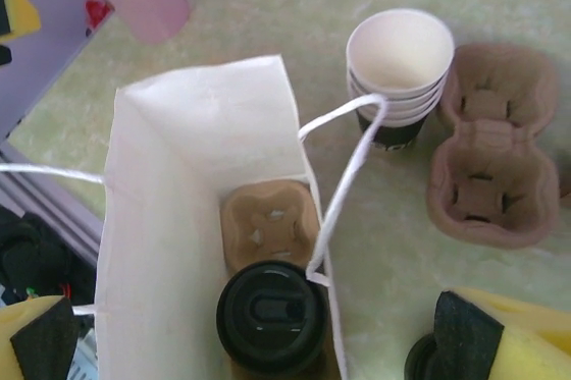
Prompt: Which side edge, right or left, would the white paper bag seen at x=174, y=217 leave the frame through if it took the longest horizontal path out?
1) right
2) left
Response: 1)

Prompt: In a mirror-image copy of this picture, where would the empty brown carrier seen at x=495, y=166 be relative to the takeout coffee seen at x=272, y=319: right or left?
1) right
2) left
Response: 2)

Prompt: Scanning the photo from the right edge inward, does the takeout coffee seen at x=272, y=319 show up later than the empty brown carrier seen at x=495, y=166?
1) no
2) yes
Response: 2)

